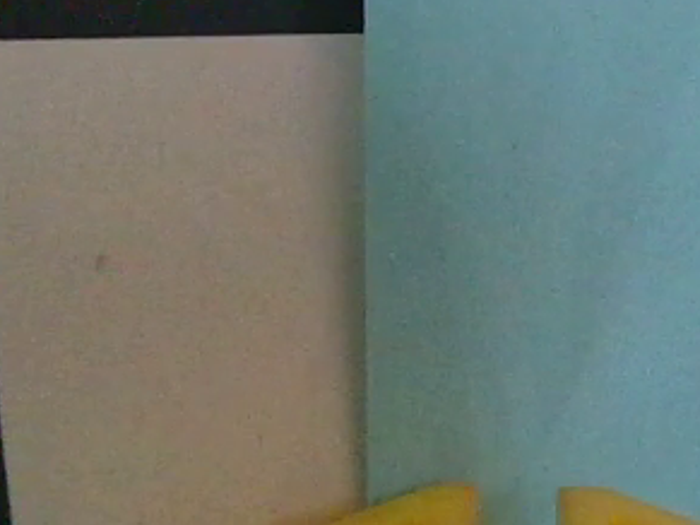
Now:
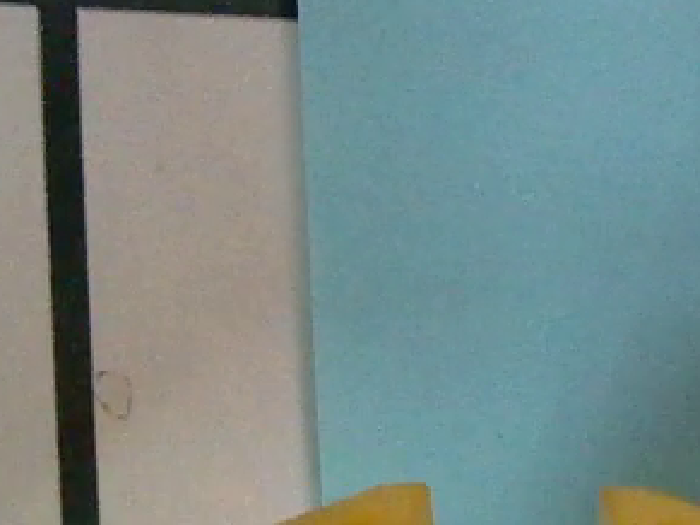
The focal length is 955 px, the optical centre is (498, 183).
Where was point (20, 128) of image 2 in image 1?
out of view
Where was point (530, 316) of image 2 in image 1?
[612, 402]
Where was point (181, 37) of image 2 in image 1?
[122, 74]
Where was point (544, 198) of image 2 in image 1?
[628, 248]
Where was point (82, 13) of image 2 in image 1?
out of view
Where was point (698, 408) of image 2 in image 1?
out of view
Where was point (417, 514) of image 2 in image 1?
on the gripper
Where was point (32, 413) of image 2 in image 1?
out of view
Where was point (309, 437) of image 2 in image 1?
out of view
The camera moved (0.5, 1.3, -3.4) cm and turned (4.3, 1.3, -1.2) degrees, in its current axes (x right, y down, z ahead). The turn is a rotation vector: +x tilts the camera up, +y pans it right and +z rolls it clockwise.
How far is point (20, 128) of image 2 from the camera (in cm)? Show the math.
Same point in image 1: out of view, so can't triangulate
Depth ≈ 9.9 cm
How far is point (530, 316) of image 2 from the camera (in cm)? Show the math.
Same point in image 1: (612, 402)
Lens distortion: small
Without the rotation = (612, 402) rotated by (-4.3, -1.3, 1.2) degrees = (587, 480)
Parallax in y = 480 - 316 = 164 px
Pixels from centre = 480 - 183 = 297 px
Depth = (focal length * move down - pixels from centre * move ahead) / parallax = (955 * 1.3 - 297 * (-3.4)) / 164 = (1241.5 - (-1009.8)) / 164 = 2251.3 / 164 = 13.7 cm
